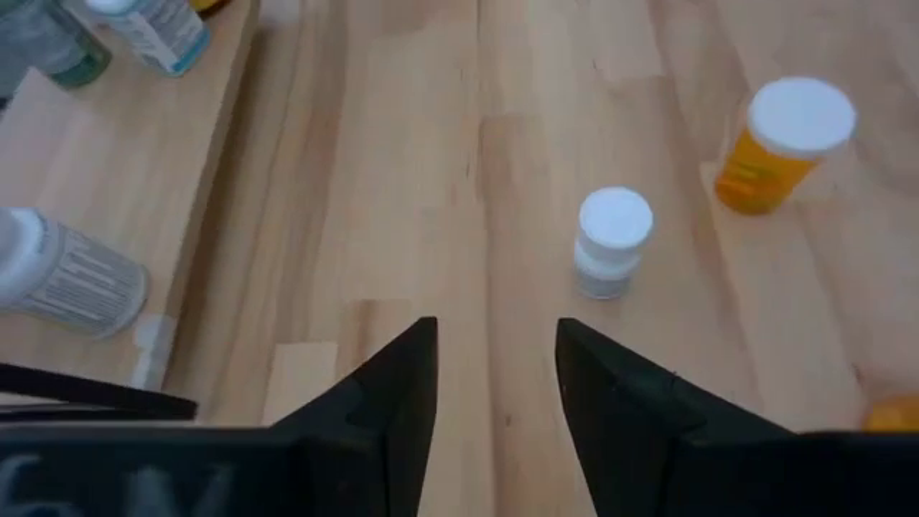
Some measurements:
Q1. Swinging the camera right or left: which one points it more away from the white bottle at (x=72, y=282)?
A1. right

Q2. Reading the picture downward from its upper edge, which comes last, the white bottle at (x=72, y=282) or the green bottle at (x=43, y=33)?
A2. the white bottle

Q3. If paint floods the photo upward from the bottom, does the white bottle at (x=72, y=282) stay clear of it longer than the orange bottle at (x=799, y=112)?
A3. no

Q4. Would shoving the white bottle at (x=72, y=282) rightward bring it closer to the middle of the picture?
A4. yes

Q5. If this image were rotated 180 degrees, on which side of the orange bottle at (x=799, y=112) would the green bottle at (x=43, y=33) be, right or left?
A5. right

